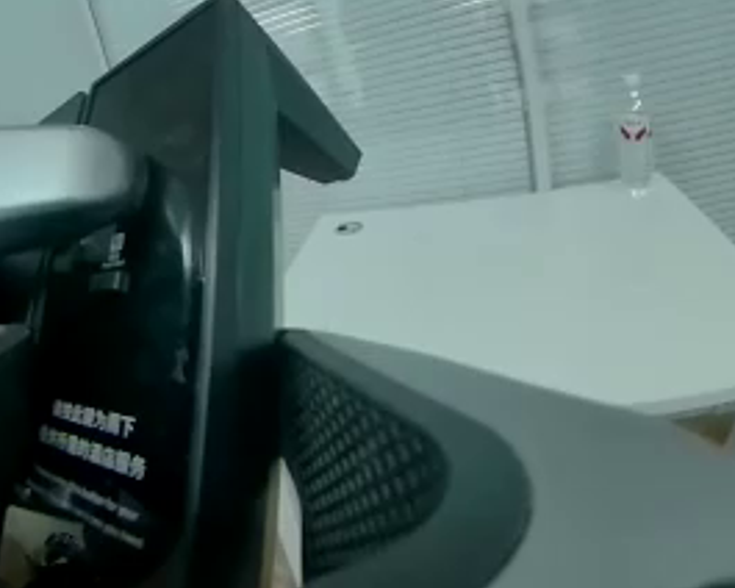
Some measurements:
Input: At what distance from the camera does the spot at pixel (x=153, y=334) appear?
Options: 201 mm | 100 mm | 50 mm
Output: 100 mm
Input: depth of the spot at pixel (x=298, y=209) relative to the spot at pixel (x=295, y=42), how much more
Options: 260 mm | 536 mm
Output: 260 mm
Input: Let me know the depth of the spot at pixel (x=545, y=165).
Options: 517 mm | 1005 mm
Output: 1005 mm
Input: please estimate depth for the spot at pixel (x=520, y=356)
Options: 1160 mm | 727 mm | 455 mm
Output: 727 mm
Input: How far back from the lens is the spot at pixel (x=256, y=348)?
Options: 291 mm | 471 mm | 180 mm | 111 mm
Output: 111 mm
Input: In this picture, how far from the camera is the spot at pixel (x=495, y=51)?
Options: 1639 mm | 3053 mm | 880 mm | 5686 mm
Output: 880 mm
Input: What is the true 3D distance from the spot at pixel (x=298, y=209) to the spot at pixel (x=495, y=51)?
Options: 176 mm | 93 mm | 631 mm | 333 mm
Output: 631 mm
